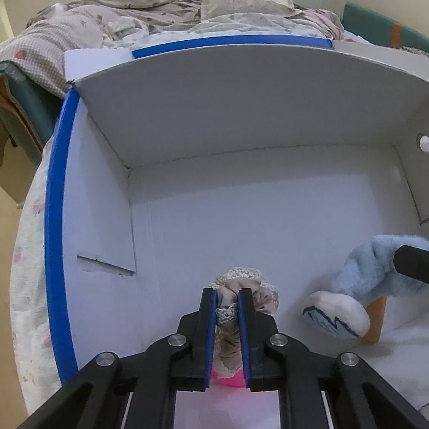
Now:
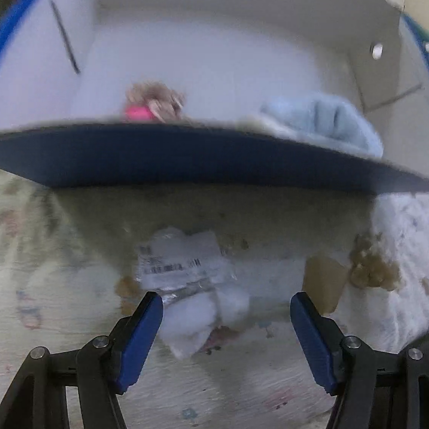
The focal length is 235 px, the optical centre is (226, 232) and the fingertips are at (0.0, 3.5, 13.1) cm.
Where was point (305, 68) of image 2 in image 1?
[357, 188]
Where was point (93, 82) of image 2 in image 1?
[156, 280]
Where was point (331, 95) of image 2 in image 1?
[387, 232]
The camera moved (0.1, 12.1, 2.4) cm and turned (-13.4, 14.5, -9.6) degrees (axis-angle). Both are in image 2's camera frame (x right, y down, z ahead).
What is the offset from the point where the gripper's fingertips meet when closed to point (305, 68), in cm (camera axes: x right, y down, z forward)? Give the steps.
In image 1: (357, 188)
Lens distortion: too large to triangulate
Estimated depth ≈ 20.9 cm
Right of the camera ≈ 9.1 cm
Down from the camera ≈ -18.8 cm
Offset = (right, down, depth) - fingertips = (9.1, -18.8, 20.9) - (0.0, 3.5, 13.1) = (9.1, -22.3, 7.8) cm
Would the fingertips close on that exact spot? no
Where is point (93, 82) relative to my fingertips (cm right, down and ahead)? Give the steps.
In image 1: (156, 280)
Lens distortion: too large to triangulate
Estimated depth ≈ 15.1 cm
Right of the camera ≈ -11.8 cm
Down from the camera ≈ -13.3 cm
Offset = (right, down, depth) - fingertips = (-11.8, -13.3, 15.1) - (0.0, 3.5, 13.1) = (-11.8, -16.8, 2.0) cm
Would the fingertips close on that exact spot? no
